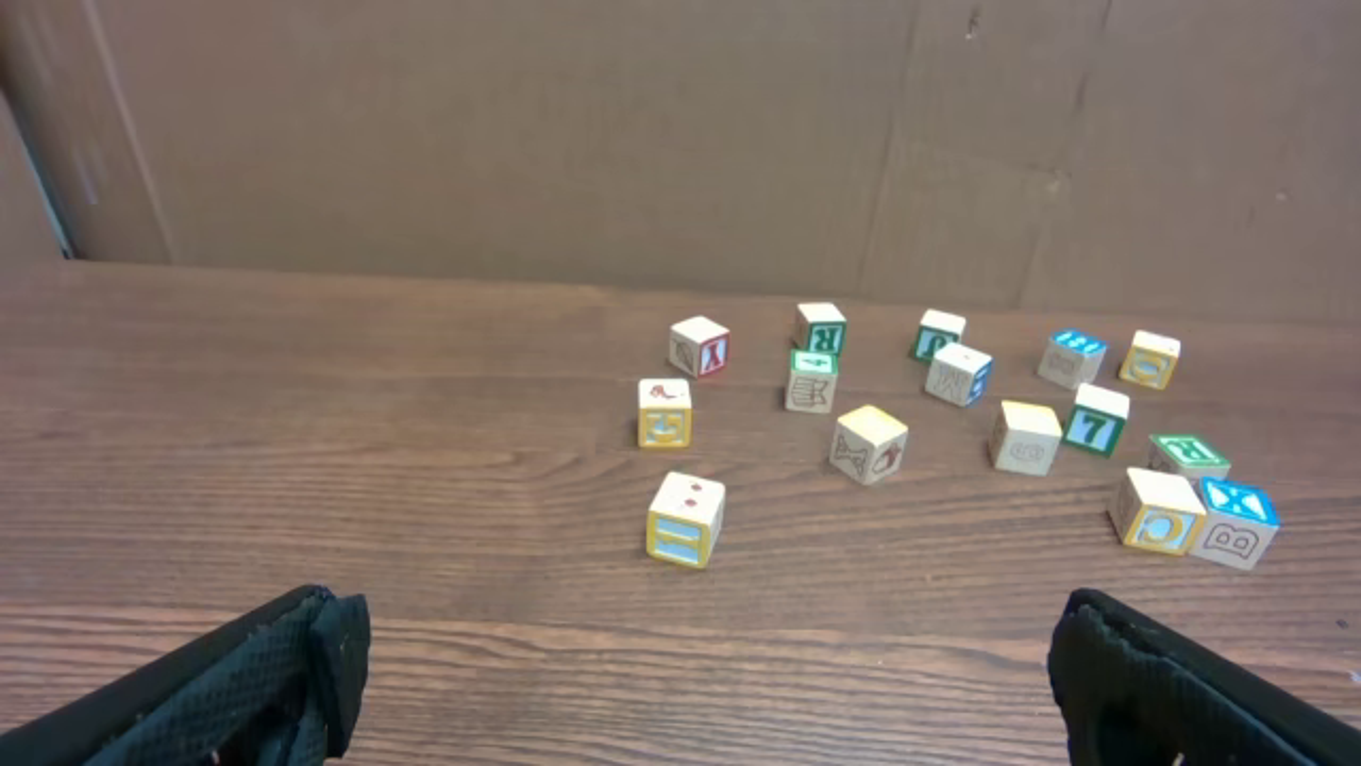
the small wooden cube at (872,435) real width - 1.7 inches.
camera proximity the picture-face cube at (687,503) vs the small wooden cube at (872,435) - The picture-face cube.
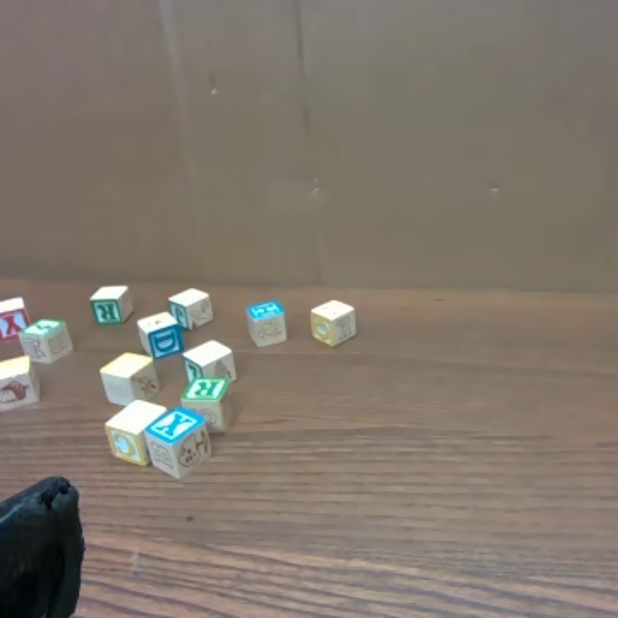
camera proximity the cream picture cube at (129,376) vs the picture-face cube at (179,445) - The picture-face cube.
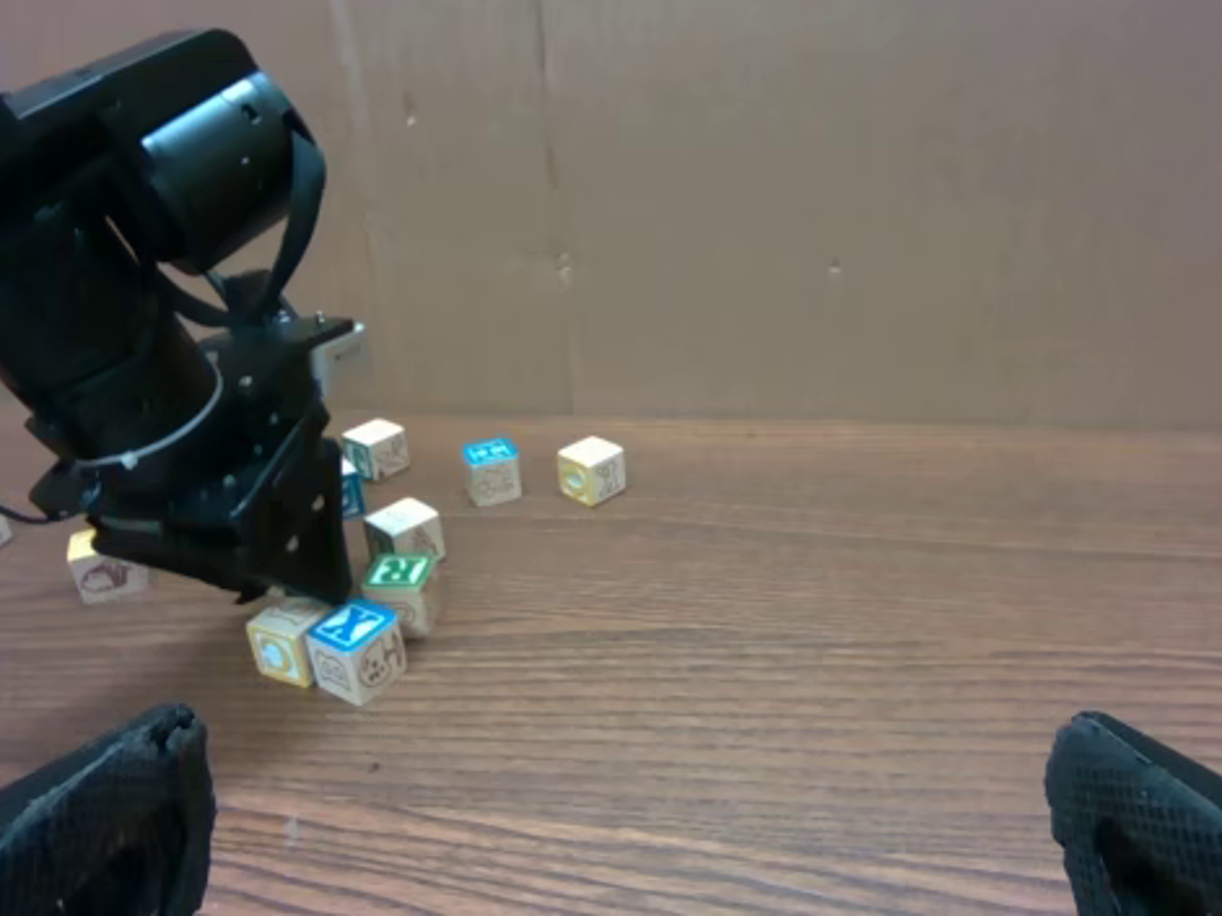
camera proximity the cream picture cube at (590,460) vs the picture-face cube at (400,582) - The picture-face cube.
